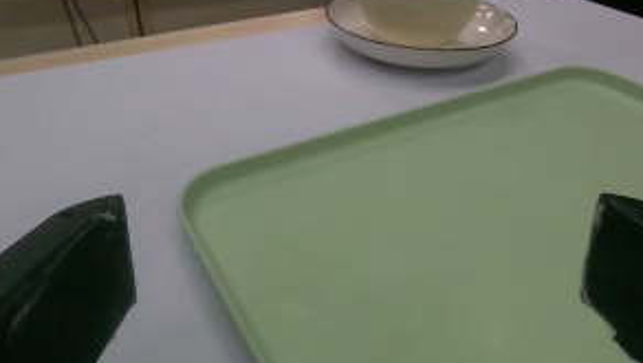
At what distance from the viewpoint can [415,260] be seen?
243mm

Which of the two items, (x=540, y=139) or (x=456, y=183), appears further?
(x=540, y=139)

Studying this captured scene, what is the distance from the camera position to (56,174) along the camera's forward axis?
11.44 inches

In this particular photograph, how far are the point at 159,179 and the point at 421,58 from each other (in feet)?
0.764

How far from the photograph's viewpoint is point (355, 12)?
1.640ft

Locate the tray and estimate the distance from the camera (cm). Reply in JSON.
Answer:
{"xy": [459, 236], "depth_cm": 25.8}

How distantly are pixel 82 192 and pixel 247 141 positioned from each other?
10.9 centimetres

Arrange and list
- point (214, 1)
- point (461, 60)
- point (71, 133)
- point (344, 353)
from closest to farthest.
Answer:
point (344, 353) < point (71, 133) < point (461, 60) < point (214, 1)

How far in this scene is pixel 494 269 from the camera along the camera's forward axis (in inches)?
9.46

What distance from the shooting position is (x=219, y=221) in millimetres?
257

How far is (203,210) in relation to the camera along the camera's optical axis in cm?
26.3

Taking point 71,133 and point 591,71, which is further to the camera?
point 591,71

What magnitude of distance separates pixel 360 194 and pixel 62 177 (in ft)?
0.599

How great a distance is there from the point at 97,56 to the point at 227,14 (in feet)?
3.999

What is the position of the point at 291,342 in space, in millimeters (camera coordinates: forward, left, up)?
(202, 13, -68)

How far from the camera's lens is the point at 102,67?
412 millimetres

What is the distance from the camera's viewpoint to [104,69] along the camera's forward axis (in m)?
0.407

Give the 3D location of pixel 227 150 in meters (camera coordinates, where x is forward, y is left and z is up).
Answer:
(0.319, 0.063, 0.021)
